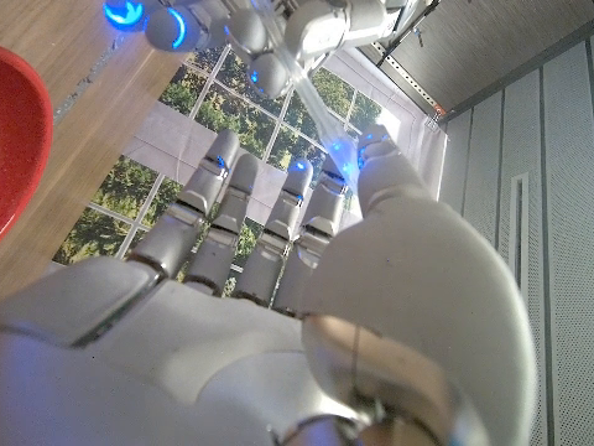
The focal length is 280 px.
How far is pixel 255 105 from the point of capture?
0.76m

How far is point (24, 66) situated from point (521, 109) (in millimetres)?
2210

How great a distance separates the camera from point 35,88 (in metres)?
0.18

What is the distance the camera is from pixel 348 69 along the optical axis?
0.94m

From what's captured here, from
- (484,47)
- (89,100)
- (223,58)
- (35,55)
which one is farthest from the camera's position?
(484,47)

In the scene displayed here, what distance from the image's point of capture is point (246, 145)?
713 mm

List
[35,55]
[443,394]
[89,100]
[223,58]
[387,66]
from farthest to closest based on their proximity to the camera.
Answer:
[387,66]
[223,58]
[89,100]
[35,55]
[443,394]

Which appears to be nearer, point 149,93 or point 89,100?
point 89,100

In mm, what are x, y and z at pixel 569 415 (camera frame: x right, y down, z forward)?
(934, 611, 961)

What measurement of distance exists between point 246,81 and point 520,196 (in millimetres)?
1472

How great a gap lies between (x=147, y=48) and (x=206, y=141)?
9.01 inches

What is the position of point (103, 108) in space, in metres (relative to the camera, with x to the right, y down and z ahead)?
(-0.286, -0.156, 0.405)

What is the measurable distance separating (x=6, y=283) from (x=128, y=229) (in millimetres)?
199

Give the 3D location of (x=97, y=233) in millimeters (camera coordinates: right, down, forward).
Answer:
(-386, 19, 521)

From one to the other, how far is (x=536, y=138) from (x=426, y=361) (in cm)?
201.1

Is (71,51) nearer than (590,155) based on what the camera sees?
Yes

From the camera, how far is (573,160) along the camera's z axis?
134.6cm

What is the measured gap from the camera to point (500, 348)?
0.159 ft

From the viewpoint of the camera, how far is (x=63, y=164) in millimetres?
371

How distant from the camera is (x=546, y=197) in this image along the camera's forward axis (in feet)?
4.46

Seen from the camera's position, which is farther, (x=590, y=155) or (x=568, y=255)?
(x=590, y=155)

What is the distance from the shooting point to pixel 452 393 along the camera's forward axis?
46mm

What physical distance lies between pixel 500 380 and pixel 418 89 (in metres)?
2.50
